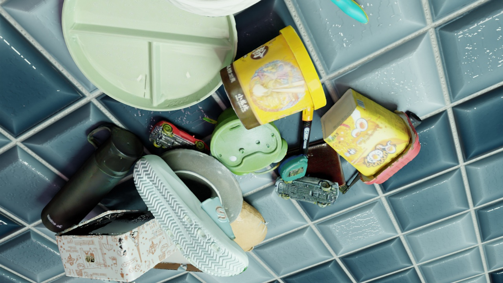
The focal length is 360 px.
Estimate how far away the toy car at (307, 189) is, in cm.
68.9
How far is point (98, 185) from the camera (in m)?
0.607
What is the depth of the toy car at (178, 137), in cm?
61.4
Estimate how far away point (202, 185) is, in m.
0.618
